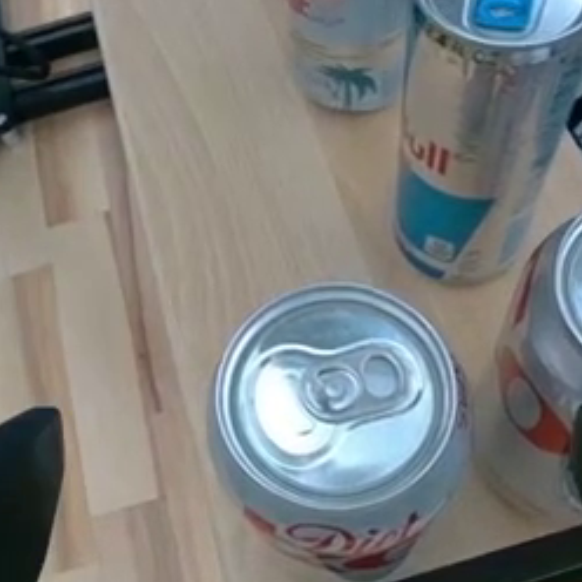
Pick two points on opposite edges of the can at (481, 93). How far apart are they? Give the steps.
Actual span ~ 5.0 cm
Edge pixels: (406, 72), (567, 118)
Apparent span = sqrt((567 - 406)**2 + (118 - 72)**2) = 167 px
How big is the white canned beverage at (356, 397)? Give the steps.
Actual span ~ 6.3 cm
Edge pixels: (255, 526), (421, 316)
Apparent span = sqrt((421 - 255)**2 + (526 - 316)**2) = 268 px
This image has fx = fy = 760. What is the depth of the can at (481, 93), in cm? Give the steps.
Depth = focal length * actual span / apparent span = 760 * 5.0 / 167 = 22.8 cm
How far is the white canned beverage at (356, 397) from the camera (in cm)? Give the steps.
Depth = focal length * actual span / apparent span = 760 * 6.3 / 268 = 17.9 cm
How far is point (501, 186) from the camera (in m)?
0.251
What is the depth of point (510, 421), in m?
0.218
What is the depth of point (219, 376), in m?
0.180
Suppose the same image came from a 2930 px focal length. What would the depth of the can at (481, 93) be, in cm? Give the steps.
Depth = focal length * actual span / apparent span = 2930 * 5.0 / 167 = 87.7 cm
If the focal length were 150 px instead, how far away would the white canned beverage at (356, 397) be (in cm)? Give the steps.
Depth = focal length * actual span / apparent span = 150 * 6.3 / 268 = 3.5 cm
